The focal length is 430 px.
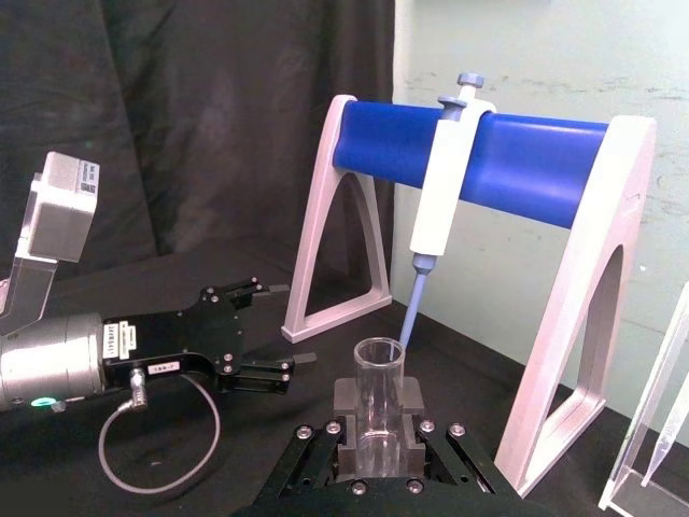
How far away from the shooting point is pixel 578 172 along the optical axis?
272 millimetres

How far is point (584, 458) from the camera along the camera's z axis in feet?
1.17

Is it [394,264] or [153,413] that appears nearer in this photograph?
[153,413]

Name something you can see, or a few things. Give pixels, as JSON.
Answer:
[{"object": "test tube", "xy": [376, 401]}]

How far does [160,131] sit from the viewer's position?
0.65 m

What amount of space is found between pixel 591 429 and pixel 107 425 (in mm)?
403

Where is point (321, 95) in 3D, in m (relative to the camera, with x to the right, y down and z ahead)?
(-0.042, -0.303, 0.782)

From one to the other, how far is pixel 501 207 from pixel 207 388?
32.3 centimetres

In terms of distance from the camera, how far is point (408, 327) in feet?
1.18

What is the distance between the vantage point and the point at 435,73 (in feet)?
2.53

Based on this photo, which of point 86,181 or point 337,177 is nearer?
point 86,181

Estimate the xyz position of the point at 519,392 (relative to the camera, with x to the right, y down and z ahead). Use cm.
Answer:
(12.4, 9.4, 29.8)

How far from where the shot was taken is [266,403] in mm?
414

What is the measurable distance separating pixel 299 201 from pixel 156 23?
0.37m

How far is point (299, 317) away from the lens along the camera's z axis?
499 mm

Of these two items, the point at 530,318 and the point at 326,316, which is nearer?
the point at 326,316

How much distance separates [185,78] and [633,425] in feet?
2.25

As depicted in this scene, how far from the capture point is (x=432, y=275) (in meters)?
0.92
